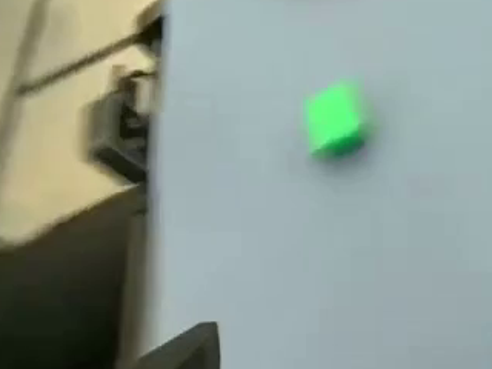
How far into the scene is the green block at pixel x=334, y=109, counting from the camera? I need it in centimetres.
about 29.0 cm
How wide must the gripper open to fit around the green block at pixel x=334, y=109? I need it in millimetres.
about 35 mm
